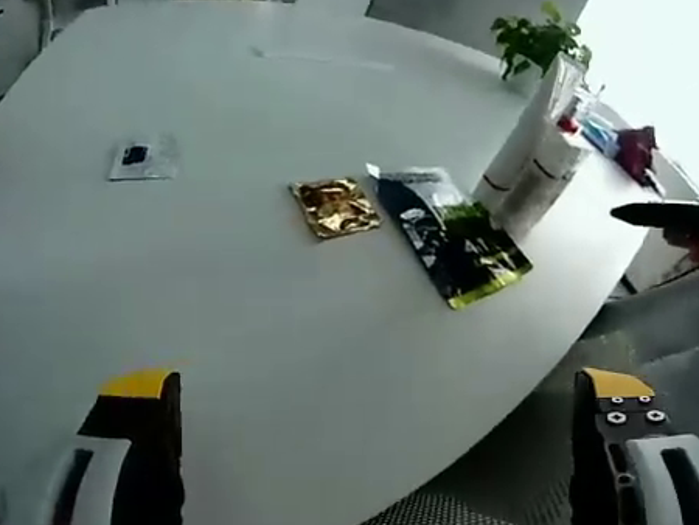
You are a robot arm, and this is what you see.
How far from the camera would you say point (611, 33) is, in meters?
1.352 m.
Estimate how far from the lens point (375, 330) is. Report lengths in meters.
0.211 m.
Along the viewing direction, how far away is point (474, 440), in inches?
6.9 in.
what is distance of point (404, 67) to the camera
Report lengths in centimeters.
62.3 cm.
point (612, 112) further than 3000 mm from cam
Nope.
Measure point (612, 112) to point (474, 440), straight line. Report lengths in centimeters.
256.2 cm.
